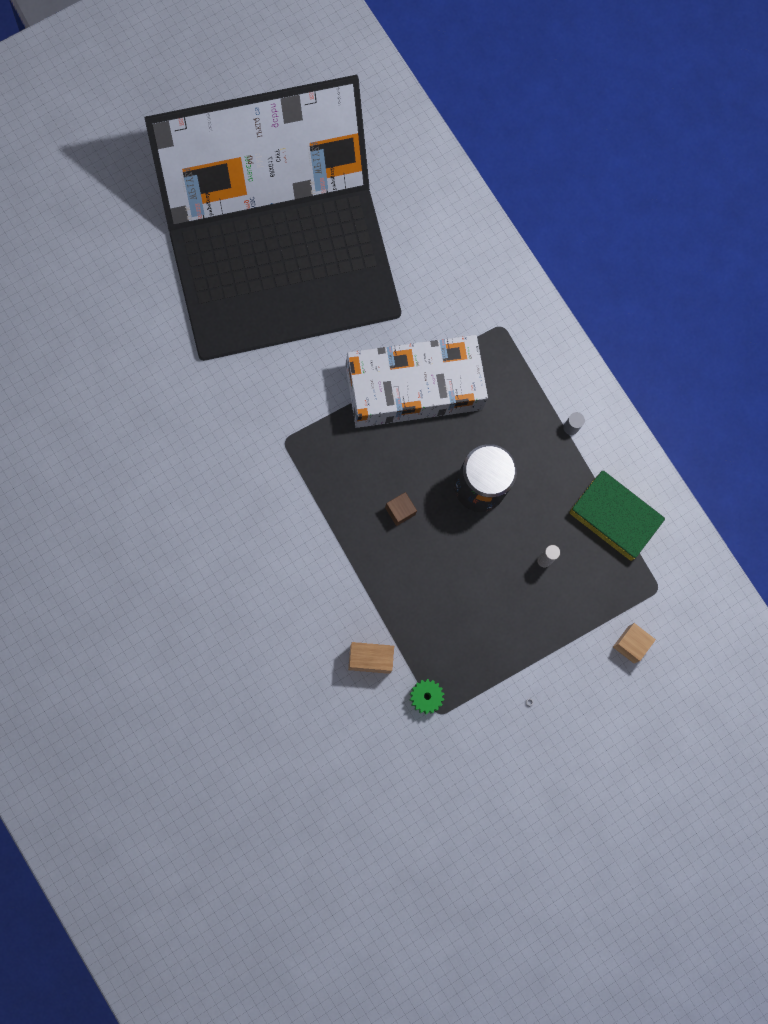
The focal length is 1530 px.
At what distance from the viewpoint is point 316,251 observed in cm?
222.1

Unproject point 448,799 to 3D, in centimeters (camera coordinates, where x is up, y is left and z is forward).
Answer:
(-39.3, -8.8, 209.3)

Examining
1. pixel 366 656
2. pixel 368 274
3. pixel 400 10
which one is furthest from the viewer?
pixel 400 10

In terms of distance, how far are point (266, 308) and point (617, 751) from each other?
80.0cm

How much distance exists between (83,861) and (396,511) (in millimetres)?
634

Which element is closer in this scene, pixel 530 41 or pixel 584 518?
pixel 584 518

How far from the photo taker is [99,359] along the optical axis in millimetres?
2180

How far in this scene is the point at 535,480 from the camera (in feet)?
7.181

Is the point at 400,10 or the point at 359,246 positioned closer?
the point at 359,246

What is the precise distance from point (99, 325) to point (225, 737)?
2.016ft

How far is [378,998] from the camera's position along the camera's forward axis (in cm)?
203.5

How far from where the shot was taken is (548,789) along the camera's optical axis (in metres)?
2.105

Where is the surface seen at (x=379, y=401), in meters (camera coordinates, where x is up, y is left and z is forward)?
(0.154, 0.006, 2.129)

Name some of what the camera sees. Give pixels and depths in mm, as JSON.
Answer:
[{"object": "can", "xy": [485, 478], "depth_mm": 2071}]

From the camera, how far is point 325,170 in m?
2.206

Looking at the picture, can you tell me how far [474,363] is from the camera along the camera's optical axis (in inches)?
84.64

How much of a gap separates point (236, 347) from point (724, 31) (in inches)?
63.77

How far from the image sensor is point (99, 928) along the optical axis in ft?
6.652
